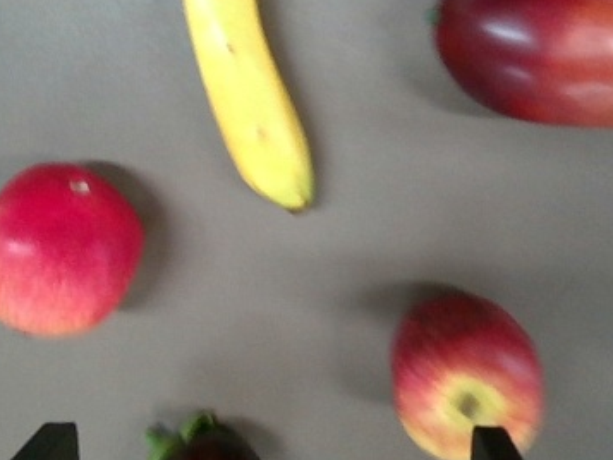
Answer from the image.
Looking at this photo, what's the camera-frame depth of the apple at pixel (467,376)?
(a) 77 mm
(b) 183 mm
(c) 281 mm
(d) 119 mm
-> c
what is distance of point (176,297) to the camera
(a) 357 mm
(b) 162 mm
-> a
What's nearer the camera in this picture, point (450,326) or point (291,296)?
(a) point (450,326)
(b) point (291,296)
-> a
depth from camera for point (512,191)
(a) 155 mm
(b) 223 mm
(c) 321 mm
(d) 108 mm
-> c
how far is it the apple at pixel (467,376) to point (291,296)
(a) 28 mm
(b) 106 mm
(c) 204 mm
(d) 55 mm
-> b
